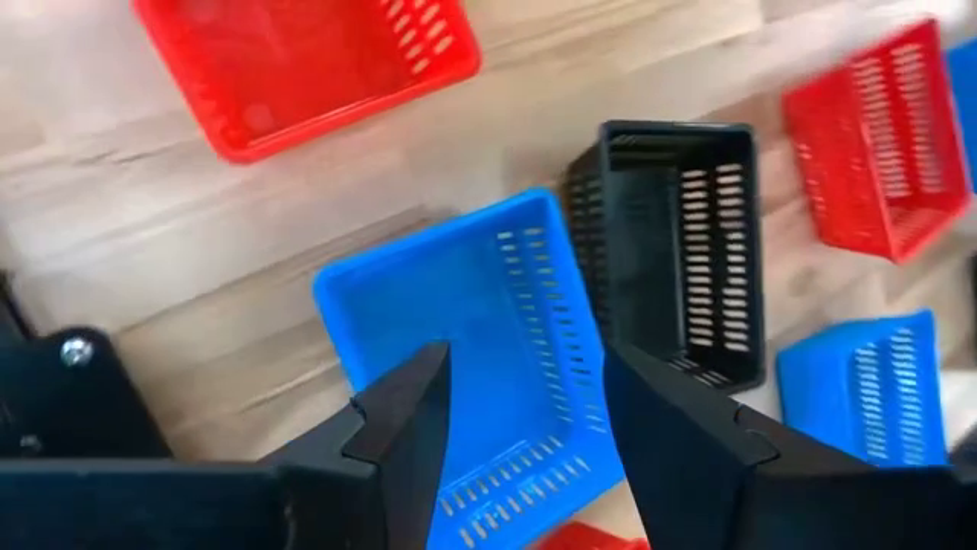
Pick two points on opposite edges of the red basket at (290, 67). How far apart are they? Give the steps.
Real span: about 10.8 cm
Opposite edges: (176, 80), (460, 80)
Span in pixels = 460 - 176 = 284 px
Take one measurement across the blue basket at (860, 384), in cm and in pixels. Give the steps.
Real span: about 11.8 cm
Opposite edges: (781, 402), (938, 387)
Span in pixels = sqrt((938 - 781)^2 + (402 - 387)^2) = 158 px
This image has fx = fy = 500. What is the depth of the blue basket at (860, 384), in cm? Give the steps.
Distance = focal length * real span / span in pixels = 500 * 11.8 / 158 = 37.3 cm
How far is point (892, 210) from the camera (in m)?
0.42
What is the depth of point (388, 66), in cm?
25.1
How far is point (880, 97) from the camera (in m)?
0.40
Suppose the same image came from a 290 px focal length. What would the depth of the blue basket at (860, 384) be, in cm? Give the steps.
Distance = focal length * real span / span in pixels = 290 * 11.8 / 158 = 21.7 cm
